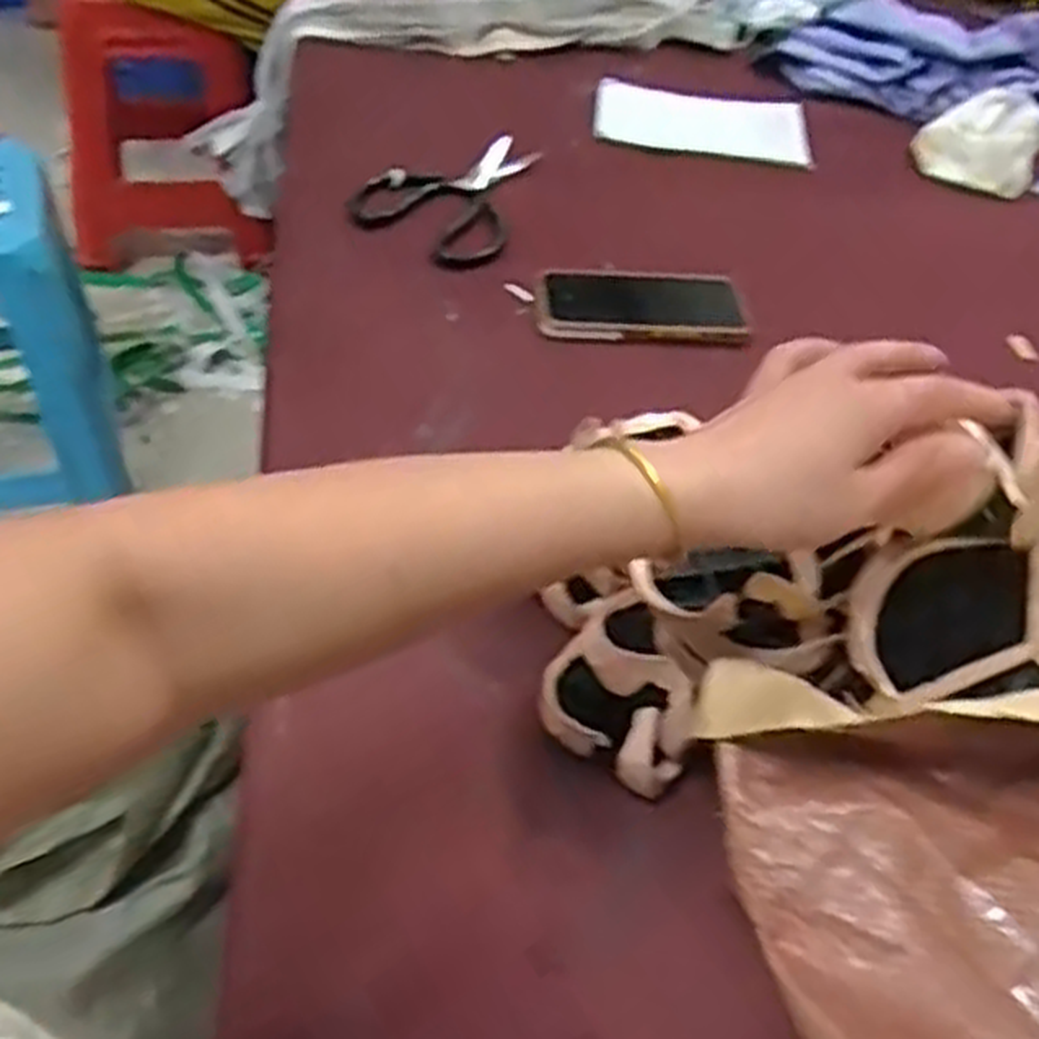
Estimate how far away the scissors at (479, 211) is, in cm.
96.7
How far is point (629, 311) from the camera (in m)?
0.863
